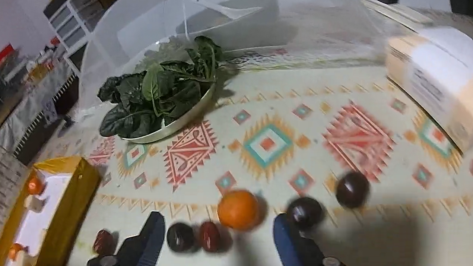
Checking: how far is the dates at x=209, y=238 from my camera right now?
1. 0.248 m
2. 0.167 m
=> 2. 0.167 m
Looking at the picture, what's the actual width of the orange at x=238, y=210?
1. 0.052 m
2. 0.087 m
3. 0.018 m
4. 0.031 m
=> 4. 0.031 m
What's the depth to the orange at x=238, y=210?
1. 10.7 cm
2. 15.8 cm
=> 2. 15.8 cm
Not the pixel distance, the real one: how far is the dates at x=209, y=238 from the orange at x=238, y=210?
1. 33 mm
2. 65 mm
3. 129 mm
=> 1. 33 mm
